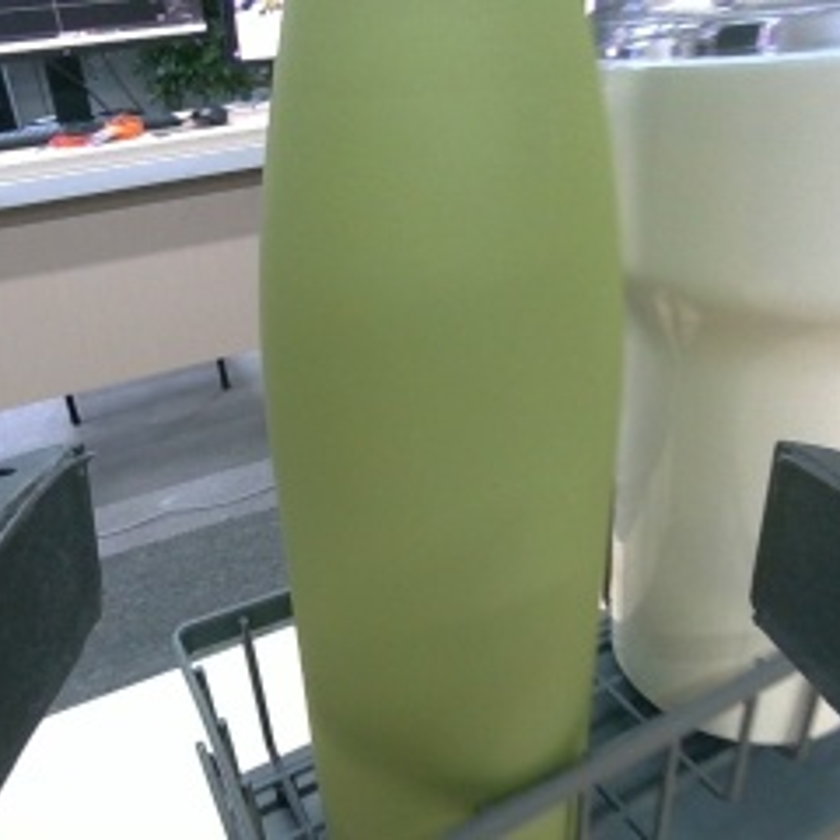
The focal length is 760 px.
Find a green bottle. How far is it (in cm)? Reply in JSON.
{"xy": [442, 281], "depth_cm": 11.1}
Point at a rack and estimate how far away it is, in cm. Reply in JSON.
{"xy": [698, 771], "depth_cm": 24.6}
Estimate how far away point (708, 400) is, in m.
0.182
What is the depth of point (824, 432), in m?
0.173
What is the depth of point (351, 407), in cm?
12.3
